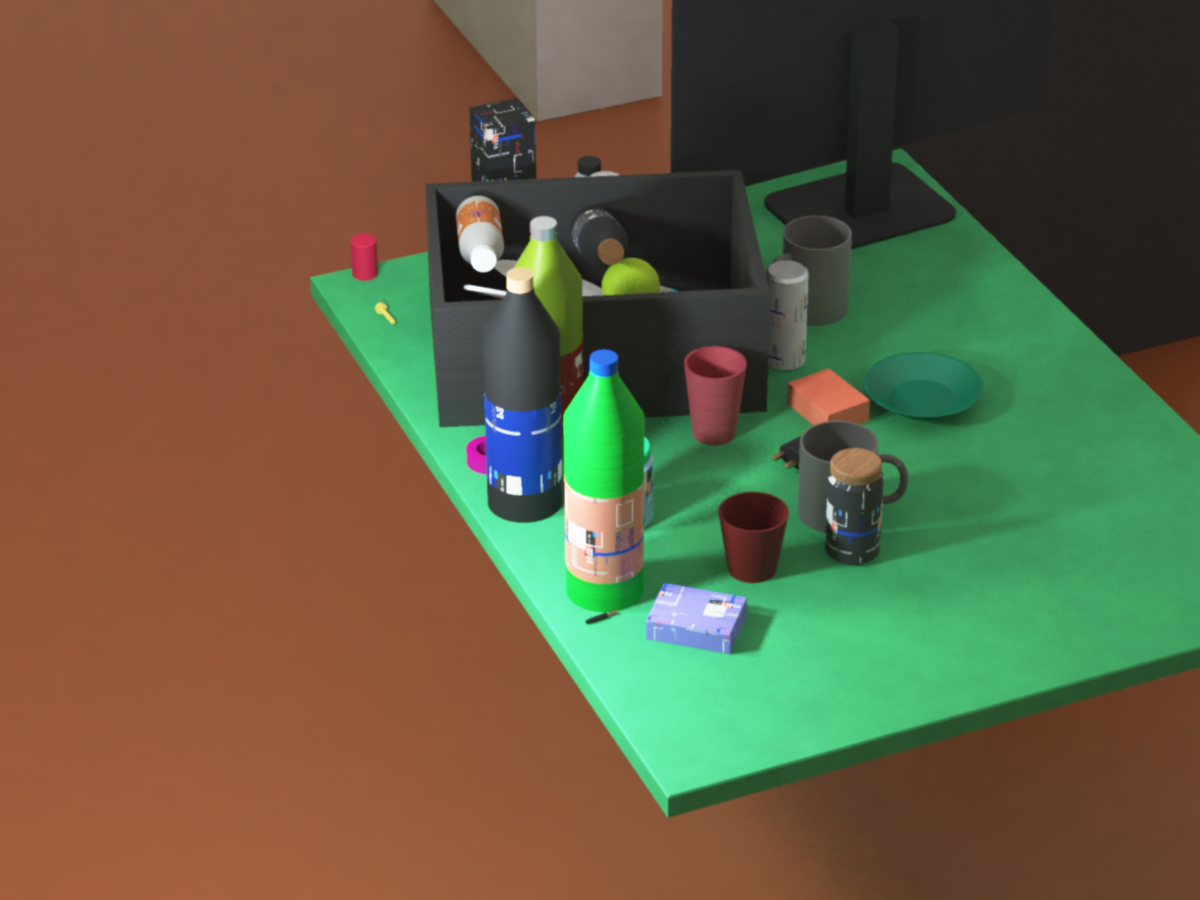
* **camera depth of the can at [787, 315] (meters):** 4.1
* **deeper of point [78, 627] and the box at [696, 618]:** point [78, 627]
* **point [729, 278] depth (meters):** 4.3
